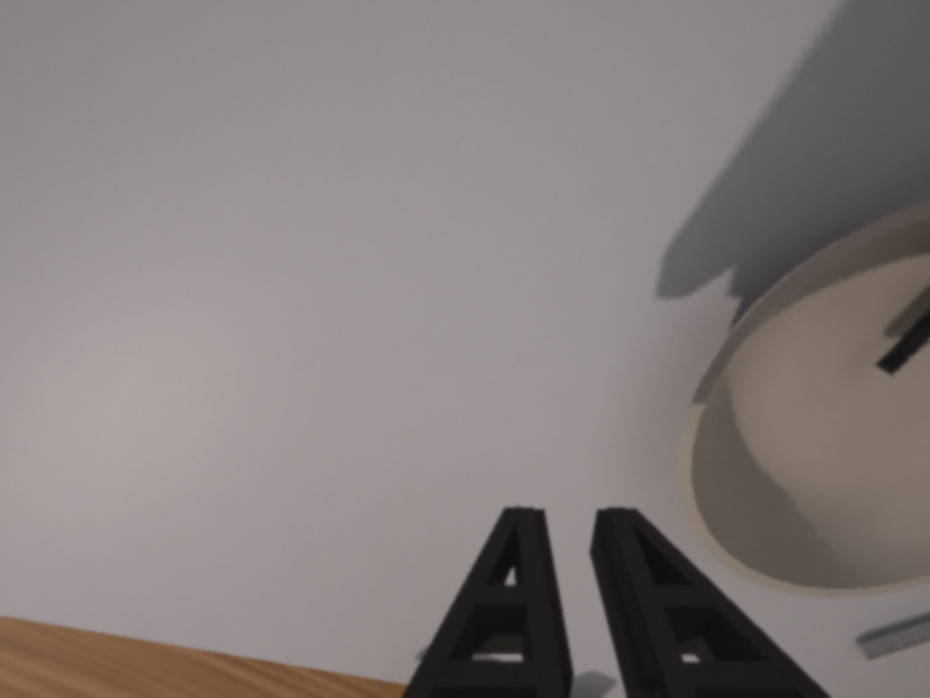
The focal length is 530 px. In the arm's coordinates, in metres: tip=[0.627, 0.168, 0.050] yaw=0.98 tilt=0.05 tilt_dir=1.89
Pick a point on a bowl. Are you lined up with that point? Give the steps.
Bowl: pixel (820, 424)
Where the gripper would land: (529, 392)
Error right in the picture ≈ 0.070 m
Error up in the picture ≈ -0.007 m
Picture right, in the arm's axes = (cos(yaw), sin(yaw)) = (cos(0.98), sin(0.98)) = (0.557, 0.830)
Picture up, in the arm's axes = (-sin(yaw), cos(yaw)) = (-0.830, 0.557)
Move = error right · picture right + error up · picture up = 0.070 · (0.557, 0.830) + (-0.007) · (-0.830, 0.557) = (0.045, 0.054) m
New position = tip + move = (0.627, 0.168) + (0.045, 0.054) = (0.672, 0.222) m
Length of the move = √(0.045² + 0.054²) = 0.070 m
Lined up (within 0.02 m)? 0.070 ≥ 0.02, so no
